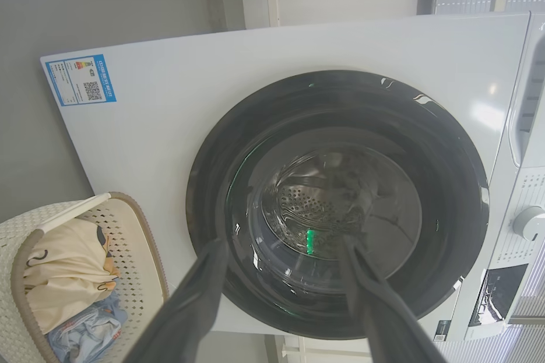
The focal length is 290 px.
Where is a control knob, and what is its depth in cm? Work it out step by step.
Location: (529, 221)
Opposite edges: (523, 237), (542, 208)
Span in the image = sqrt((542 - 523)**2 + (237 - 208)**2) = 35 px
Physical span ~ 5.3 cm
Distance from the camera = focal length * physical span / span in the image = 290 * 5.3 / 35 = 43.9 cm
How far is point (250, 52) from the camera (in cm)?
38.6
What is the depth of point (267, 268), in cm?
56.0
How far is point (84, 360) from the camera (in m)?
0.432
